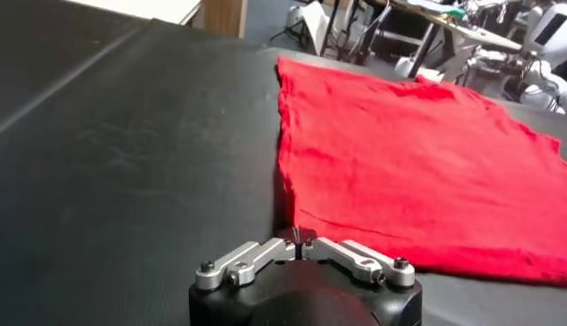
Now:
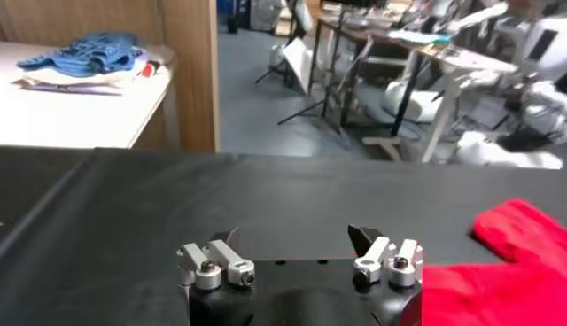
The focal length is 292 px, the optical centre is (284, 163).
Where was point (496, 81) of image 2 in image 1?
[500, 56]
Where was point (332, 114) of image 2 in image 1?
hidden
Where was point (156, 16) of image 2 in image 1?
out of view
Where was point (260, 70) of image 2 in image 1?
[276, 28]
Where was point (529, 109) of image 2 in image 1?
[526, 88]
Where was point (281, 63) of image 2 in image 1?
[297, 23]
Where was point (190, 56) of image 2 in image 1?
out of view
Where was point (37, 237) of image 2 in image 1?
[121, 55]
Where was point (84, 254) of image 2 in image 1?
[156, 69]
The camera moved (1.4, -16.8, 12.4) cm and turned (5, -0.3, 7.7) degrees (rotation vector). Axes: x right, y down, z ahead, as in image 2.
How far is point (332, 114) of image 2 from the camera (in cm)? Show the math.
Same point in image 1: hidden, so can't triangulate
Depth ≈ 267.3 cm
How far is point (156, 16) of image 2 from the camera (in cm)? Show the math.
Same point in image 1: out of view, so can't triangulate
Depth ≈ 108.4 cm
